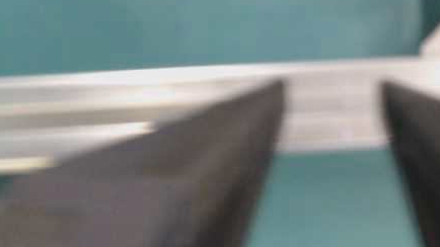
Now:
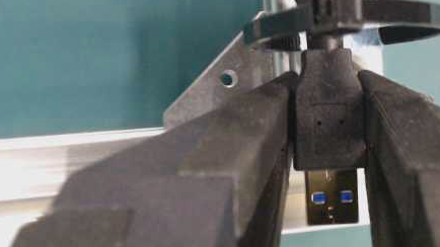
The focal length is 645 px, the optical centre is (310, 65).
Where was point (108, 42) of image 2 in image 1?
[366, 11]
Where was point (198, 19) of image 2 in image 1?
out of view
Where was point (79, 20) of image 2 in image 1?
out of view
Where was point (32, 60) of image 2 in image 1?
[315, 23]
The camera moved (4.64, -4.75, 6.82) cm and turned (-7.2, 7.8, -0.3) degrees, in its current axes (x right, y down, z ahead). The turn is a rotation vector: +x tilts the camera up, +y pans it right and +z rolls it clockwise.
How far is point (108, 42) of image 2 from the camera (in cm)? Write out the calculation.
Match in image 1: (366, 11)
Lens distortion: small
Without the rotation = (366, 11) rotated by (7.2, -7.8, 0.3) degrees = (279, -72)
Disparity in x = 279 - 108 = 171 px
Pixels from centre = 279 - 310 = -31 px
Depth = (focal length * move right - pixels from centre * move ahead) / disparity = (645 * 4.64 - (-31) * 6.82) / 171 = (2992.8 - (-211.42)) / 171 = 3204.22 / 171 = 18.7 cm
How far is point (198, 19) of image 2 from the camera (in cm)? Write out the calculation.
Match in image 1: out of view, so can't triangulate
Estimated depth ≈ 19.4 cm
